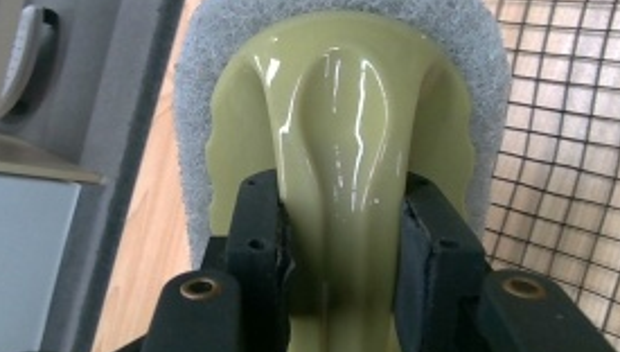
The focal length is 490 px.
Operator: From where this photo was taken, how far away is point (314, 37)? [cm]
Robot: 9.4 centimetres
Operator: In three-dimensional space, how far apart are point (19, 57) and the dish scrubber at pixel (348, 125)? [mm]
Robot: 1765 millimetres
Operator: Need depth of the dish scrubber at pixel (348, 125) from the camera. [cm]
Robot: 9.0 centimetres
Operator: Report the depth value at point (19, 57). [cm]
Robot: 153.2 centimetres
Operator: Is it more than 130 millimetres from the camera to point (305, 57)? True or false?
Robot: false
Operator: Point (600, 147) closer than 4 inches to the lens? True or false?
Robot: false
